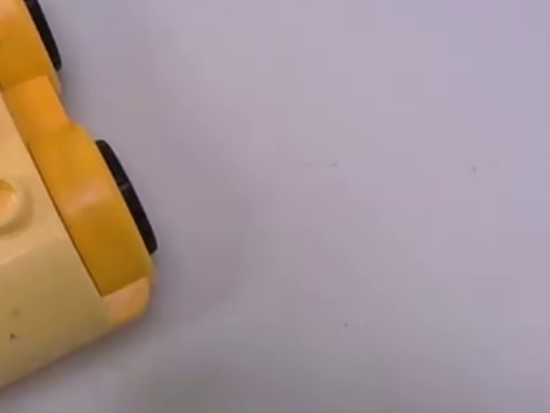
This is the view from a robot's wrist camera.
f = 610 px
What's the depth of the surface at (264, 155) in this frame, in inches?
The surface at (264, 155) sits about 5.8 in away.

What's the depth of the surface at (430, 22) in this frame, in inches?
The surface at (430, 22) sits about 6.5 in away.

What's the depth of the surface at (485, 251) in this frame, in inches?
The surface at (485, 251) sits about 5.9 in away.

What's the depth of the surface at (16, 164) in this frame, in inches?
The surface at (16, 164) sits about 3.9 in away.

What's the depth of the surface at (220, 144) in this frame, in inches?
The surface at (220, 144) sits about 5.8 in away.

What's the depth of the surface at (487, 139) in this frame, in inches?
The surface at (487, 139) sits about 6.3 in away.

